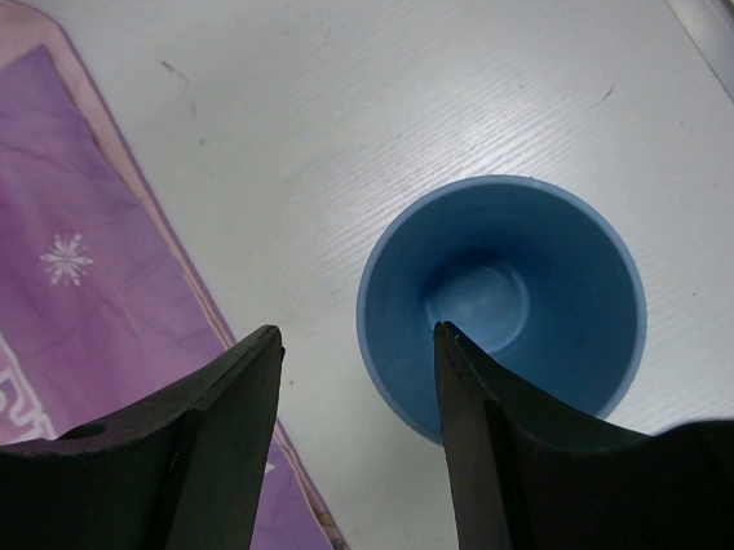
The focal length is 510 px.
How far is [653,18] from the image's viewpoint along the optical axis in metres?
0.274

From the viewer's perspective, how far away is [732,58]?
0.885 feet

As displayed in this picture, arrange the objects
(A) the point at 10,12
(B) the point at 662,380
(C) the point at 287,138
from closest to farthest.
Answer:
1. (B) the point at 662,380
2. (C) the point at 287,138
3. (A) the point at 10,12

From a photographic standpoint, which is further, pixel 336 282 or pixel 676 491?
pixel 336 282

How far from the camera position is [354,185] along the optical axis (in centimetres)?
29.5

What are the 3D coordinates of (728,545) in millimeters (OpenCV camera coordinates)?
(22, 16, 30)

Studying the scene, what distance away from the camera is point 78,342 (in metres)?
0.312

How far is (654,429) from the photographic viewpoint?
10.47 inches

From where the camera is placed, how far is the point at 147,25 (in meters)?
0.318

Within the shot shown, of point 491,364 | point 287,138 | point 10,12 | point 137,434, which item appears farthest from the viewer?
point 10,12

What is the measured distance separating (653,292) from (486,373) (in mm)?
210

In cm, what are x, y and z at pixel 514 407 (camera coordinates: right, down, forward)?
(2.5, 2.2, 8.6)

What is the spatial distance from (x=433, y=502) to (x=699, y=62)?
281 mm

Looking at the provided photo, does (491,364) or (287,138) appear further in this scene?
(287,138)

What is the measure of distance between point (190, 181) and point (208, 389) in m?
0.240

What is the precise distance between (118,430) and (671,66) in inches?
12.32

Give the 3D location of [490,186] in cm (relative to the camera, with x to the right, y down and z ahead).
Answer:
(3.9, -2.8, 15.9)

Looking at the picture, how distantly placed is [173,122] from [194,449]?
0.920ft

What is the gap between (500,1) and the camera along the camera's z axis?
28.7 centimetres

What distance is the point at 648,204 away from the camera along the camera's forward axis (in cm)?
27.1

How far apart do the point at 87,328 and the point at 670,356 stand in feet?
1.097

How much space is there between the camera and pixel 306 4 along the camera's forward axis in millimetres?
304

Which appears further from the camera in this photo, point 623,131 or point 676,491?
point 623,131
